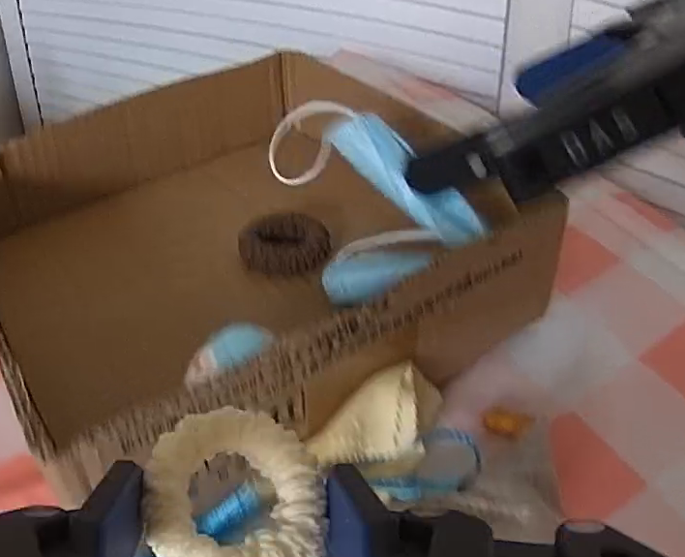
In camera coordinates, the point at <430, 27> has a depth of 24.4 inches.
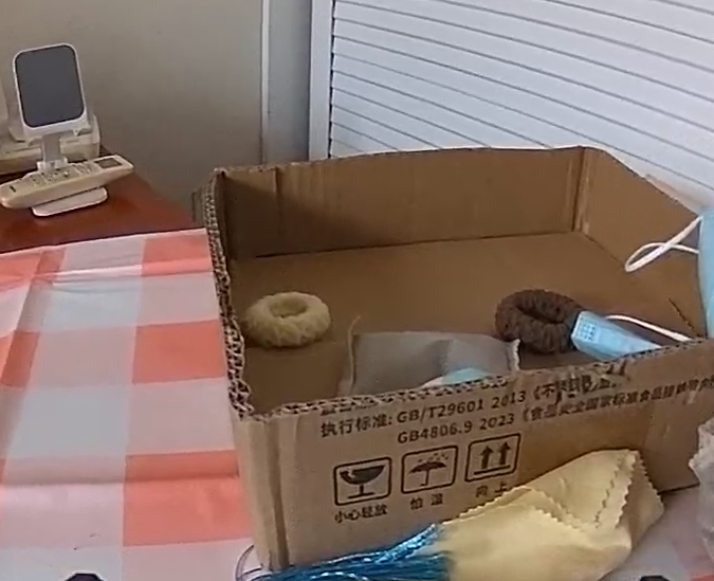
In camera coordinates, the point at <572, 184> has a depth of 20.4 inches.
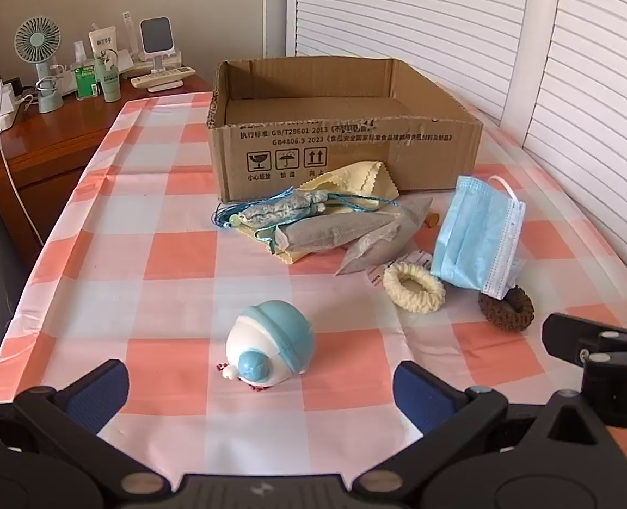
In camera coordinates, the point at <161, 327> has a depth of 10.1 inches.
